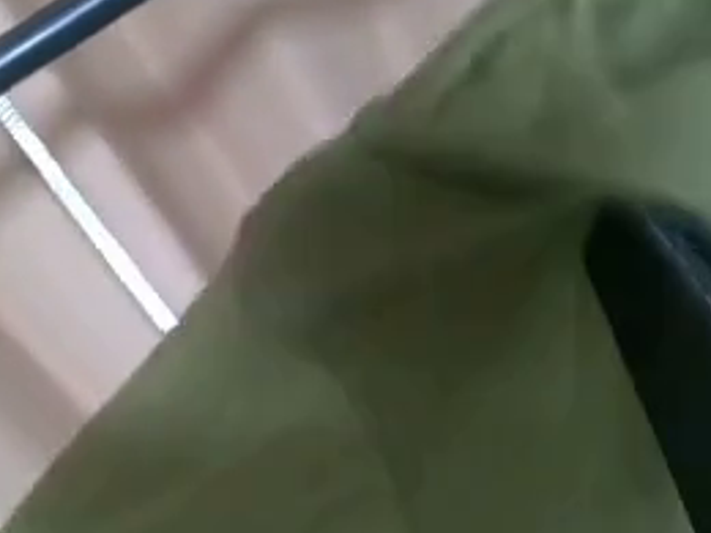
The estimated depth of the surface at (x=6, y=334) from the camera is 75.4 cm.
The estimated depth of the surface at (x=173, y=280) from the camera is 70.0 cm.
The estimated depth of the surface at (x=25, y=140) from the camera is 58.8 cm.
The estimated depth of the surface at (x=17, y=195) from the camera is 62.3 cm.
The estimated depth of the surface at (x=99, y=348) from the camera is 76.0 cm.
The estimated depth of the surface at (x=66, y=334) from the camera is 74.6 cm.
